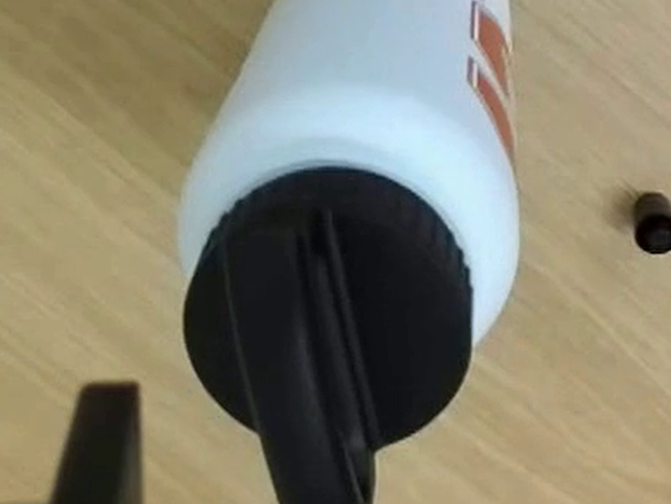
Q1. What is the distance between the camera and the black lid at pixel (316, 356)?
A1. 26.7 centimetres

Q2. What is the distance between the camera and the small cap at pixel (658, 223)?
A2. 51.3 centimetres

Q3. What is the distance between the camera and the upright white bottle at pixel (361, 56)?
A3. 33.7 centimetres

Q4. What is the distance between the camera and the spot at pixel (401, 335)?
A4. 29.1 centimetres

